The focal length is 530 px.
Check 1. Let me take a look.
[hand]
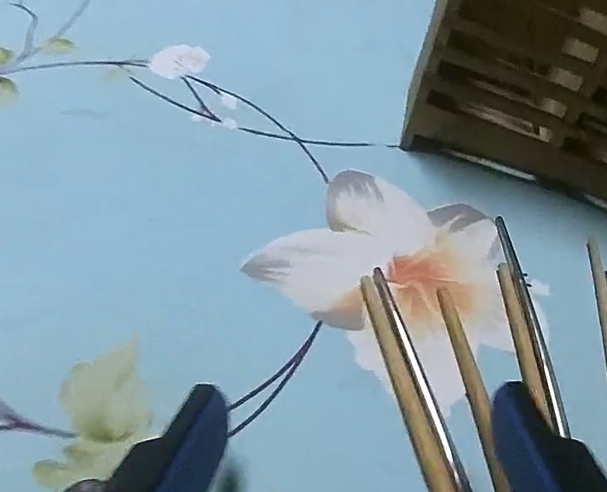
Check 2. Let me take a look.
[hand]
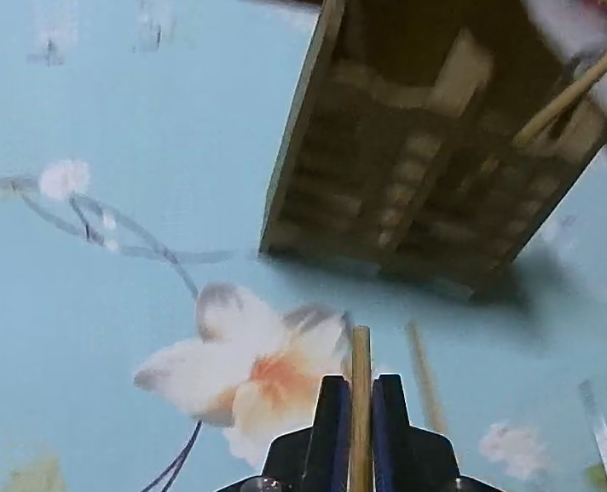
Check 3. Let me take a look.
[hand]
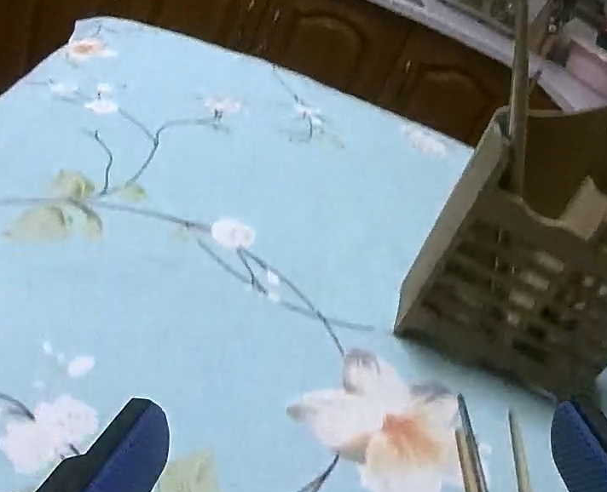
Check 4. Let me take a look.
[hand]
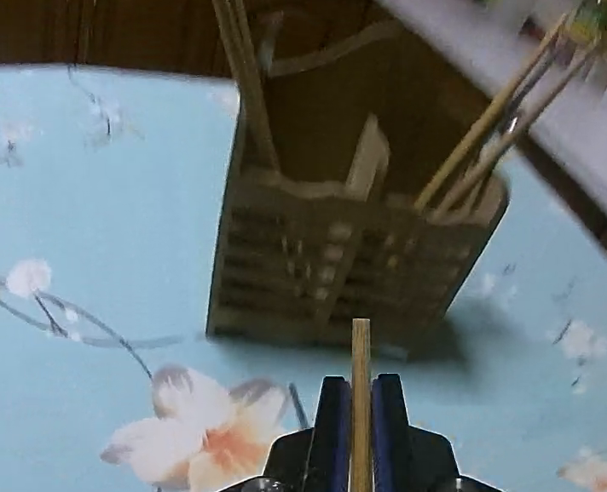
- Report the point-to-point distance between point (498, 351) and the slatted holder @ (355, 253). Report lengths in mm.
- 159 mm.
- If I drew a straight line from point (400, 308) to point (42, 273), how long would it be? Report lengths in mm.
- 229 mm.
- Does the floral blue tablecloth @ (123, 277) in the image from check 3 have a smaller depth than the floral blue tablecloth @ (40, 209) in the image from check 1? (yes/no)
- No.
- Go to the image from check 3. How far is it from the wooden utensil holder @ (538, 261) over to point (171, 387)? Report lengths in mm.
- 206 mm.
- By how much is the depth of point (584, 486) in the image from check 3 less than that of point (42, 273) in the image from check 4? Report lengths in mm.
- 228 mm.
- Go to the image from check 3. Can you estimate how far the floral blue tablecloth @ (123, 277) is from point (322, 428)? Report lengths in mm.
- 134 mm.
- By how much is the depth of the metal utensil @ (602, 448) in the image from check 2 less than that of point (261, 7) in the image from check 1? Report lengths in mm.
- 50 mm.
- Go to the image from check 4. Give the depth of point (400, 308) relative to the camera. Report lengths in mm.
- 310 mm.
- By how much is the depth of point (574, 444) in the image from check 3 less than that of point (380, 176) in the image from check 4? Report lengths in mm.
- 158 mm.
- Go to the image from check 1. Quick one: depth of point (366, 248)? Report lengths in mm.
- 200 mm.
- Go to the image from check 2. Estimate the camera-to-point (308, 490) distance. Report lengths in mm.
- 76 mm.
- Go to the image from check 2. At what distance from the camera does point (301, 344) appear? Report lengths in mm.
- 255 mm.
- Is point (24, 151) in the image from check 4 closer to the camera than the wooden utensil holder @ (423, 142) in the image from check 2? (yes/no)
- No.
